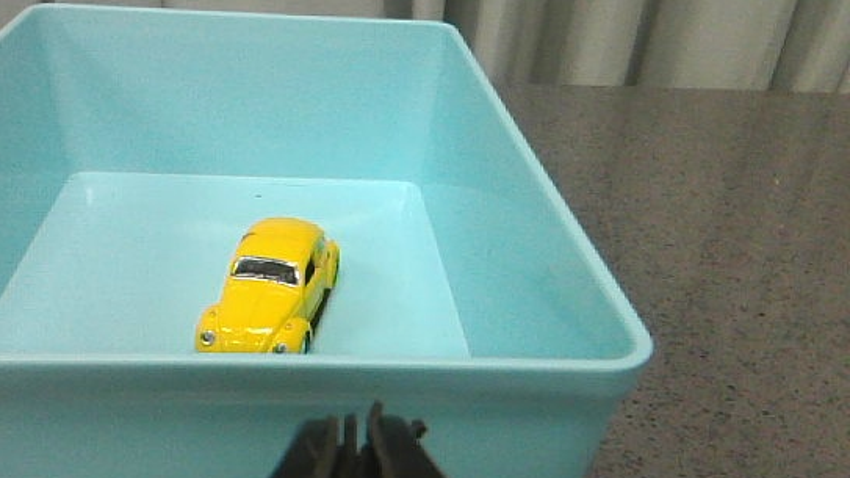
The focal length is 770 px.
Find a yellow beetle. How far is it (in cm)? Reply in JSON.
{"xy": [284, 265], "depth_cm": 33.4}
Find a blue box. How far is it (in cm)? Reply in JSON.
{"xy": [47, 218], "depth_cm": 42.9}
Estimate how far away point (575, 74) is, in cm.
70.1
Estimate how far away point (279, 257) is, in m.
0.336
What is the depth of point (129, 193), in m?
0.459
